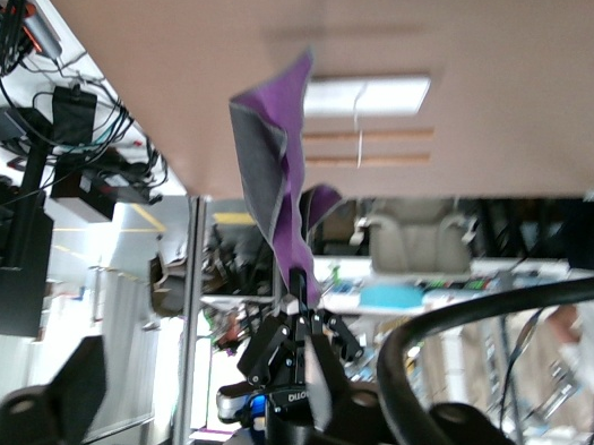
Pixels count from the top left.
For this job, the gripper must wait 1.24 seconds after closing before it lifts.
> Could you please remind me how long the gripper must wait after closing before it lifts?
The gripper must wait 1.24 seconds before it lifts.
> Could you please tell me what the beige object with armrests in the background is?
It is a chair.
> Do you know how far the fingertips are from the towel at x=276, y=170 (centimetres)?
28.7
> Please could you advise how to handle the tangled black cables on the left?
Gently, without pulling or snagging them.
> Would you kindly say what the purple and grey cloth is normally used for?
It is normally used for wiping or drying things.
